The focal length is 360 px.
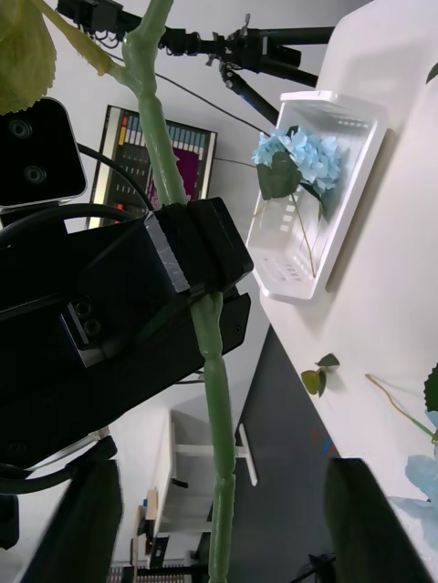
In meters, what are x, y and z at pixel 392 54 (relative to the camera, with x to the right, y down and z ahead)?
(0.300, -0.402, 0.596)

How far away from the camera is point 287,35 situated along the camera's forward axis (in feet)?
3.187

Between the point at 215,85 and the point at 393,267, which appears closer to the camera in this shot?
the point at 393,267

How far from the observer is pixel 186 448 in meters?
3.001

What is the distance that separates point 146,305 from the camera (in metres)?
0.090

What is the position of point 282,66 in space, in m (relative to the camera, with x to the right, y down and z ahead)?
(0.213, -0.711, 1.116)

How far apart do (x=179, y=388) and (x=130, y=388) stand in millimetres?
3033

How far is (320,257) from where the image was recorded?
2.403 ft

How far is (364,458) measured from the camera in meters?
0.543

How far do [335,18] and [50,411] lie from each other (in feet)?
8.497

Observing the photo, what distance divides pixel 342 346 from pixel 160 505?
114.51 inches

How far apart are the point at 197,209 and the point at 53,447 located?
0.084 metres

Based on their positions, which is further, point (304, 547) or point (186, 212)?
point (304, 547)

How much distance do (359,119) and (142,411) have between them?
2939mm

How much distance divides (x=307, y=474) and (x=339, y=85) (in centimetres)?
208.2

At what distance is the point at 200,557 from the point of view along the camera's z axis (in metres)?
3.938

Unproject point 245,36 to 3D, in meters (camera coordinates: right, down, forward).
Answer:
(0.082, -0.684, 0.946)

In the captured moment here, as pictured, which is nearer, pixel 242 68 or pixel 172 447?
pixel 242 68

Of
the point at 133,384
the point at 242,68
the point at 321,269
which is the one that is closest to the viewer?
the point at 133,384

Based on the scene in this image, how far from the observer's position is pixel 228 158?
2.160 metres

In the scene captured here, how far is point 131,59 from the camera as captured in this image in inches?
3.15

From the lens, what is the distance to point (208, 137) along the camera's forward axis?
6.640 ft

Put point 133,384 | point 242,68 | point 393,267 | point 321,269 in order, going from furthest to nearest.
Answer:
point 242,68 → point 321,269 → point 393,267 → point 133,384
